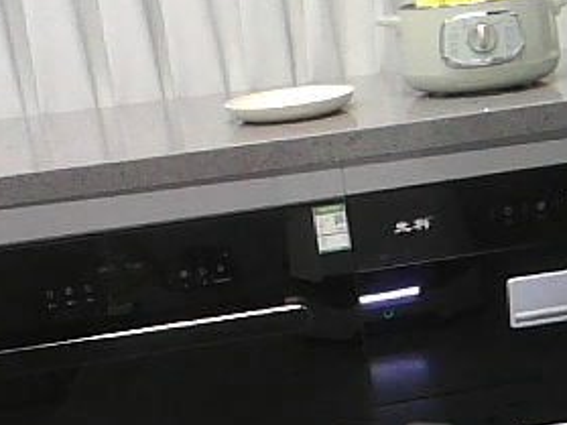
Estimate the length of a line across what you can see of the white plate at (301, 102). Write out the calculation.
Physical size ≈ 17.4 cm
Opposite edges: (231, 111), (350, 96)
Size in the image = √((350 - 231)² + (111 - 96)²) = 120 px
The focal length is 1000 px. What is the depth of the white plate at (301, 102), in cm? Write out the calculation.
Depth = focal length · physical size / size in the image = 1000 · 17.4 / 120 = 145.0 cm
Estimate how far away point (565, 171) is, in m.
1.397
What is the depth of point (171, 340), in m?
1.366
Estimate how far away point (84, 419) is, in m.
1.387
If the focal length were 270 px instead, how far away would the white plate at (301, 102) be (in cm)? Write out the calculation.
Depth = focal length · physical size / size in the image = 270 · 17.4 / 120 = 39.1 cm
